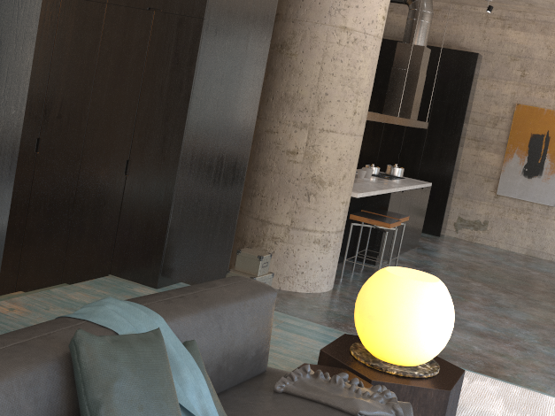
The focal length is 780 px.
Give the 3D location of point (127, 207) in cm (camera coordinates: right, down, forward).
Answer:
(-96, 0, 507)

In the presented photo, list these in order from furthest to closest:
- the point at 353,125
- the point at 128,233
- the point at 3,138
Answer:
the point at 353,125
the point at 128,233
the point at 3,138

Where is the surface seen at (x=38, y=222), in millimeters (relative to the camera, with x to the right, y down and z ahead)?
(-1620, 97, 5362)

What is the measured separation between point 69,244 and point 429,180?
8475mm

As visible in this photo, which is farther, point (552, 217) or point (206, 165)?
point (552, 217)

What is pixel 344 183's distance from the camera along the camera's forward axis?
295 inches

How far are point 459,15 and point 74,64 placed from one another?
907 centimetres

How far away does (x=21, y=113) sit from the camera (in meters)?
3.46

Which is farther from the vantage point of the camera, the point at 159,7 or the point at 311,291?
the point at 311,291

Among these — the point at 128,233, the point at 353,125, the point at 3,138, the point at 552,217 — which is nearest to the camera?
the point at 3,138

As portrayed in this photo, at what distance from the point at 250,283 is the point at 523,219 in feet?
34.9

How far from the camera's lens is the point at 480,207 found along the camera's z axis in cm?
1287

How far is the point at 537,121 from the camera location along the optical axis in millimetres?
12393

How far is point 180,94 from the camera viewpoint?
16.0 feet

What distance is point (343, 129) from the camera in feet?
24.0

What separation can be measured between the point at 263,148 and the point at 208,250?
2106mm

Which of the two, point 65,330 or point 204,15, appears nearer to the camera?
point 65,330

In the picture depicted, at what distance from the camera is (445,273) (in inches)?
386

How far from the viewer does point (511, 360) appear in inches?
257

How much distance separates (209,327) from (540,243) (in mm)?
11032

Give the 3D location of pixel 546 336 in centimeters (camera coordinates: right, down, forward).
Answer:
(258, 124, 755)

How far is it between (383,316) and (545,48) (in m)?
10.1

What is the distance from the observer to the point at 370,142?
13134mm
